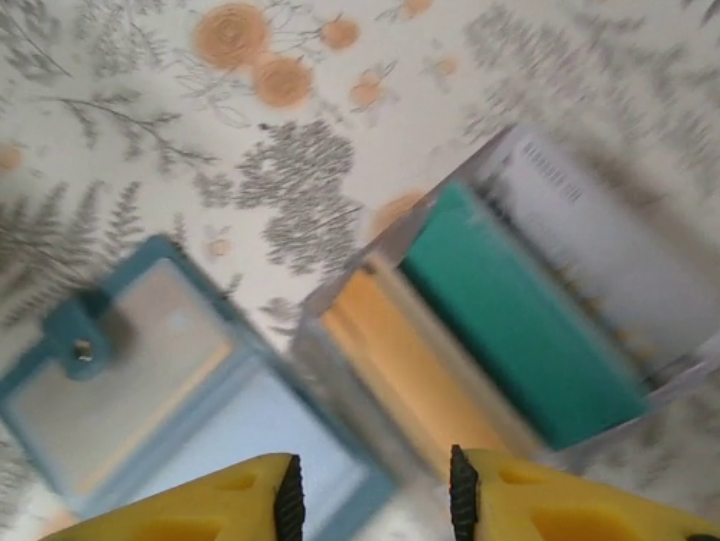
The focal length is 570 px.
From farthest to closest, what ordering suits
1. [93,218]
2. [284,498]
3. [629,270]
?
[93,218] → [629,270] → [284,498]

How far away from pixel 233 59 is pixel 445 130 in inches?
4.56

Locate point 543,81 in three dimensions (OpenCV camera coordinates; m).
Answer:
(0.089, -0.092, 0.269)

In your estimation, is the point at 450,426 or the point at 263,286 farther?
the point at 263,286

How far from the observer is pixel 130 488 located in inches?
8.95

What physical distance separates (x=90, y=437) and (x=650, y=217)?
0.26 m

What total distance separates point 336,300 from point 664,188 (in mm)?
158

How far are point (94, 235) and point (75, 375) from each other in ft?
0.24

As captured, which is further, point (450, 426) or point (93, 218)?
point (93, 218)

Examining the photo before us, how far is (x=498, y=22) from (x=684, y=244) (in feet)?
0.46

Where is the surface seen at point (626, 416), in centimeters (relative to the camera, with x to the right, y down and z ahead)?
(8.2, 4.5, 17.1)

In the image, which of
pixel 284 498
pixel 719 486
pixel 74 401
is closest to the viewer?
pixel 284 498

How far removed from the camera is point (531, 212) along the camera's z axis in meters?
0.19

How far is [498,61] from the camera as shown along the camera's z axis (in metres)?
0.27

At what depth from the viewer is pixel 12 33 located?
307mm

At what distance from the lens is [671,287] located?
0.565 feet

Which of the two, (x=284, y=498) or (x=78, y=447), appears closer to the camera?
(x=284, y=498)

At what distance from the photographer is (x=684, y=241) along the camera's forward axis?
243 millimetres

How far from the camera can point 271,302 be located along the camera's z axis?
9.97 inches

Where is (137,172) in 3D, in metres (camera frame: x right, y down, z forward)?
(-0.109, -0.048, 0.277)

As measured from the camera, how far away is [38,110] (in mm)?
292

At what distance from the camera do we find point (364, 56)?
282 mm

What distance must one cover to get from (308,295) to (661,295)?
0.14m
